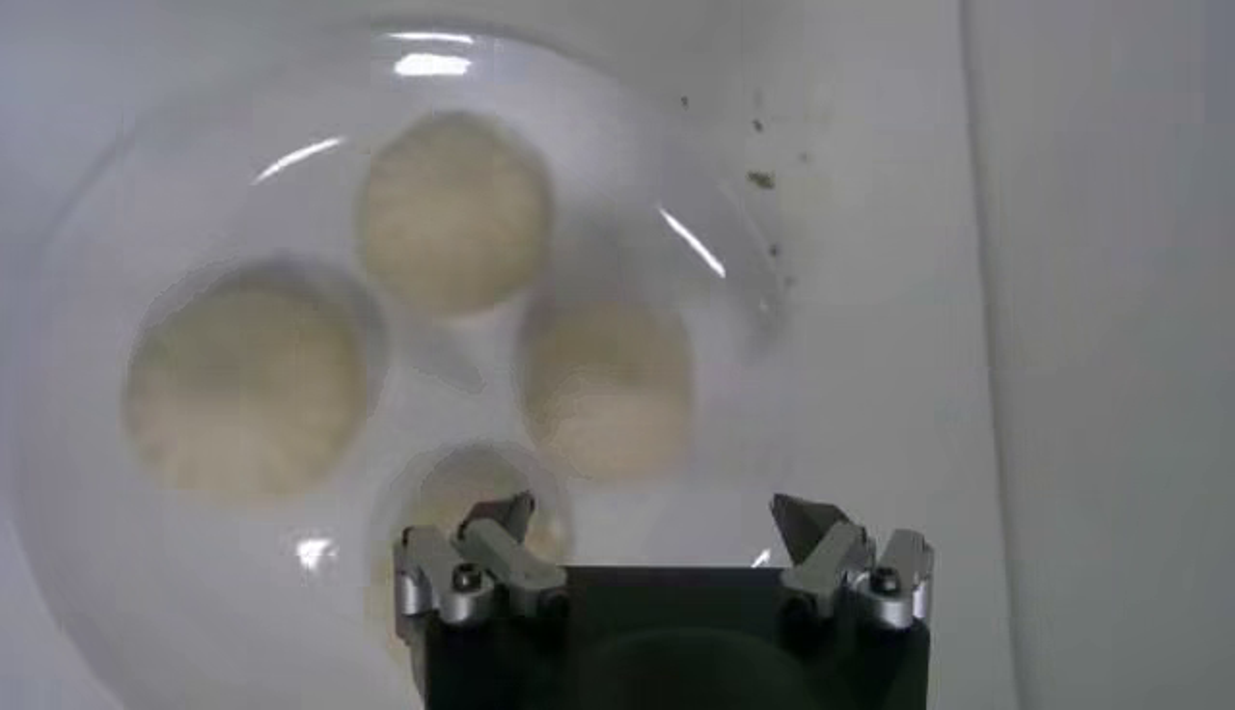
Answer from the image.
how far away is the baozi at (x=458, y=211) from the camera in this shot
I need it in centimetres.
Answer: 27.7
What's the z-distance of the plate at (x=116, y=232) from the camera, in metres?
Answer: 0.232
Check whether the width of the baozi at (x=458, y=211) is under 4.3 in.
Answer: yes
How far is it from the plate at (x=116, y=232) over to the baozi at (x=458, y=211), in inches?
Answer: 4.9
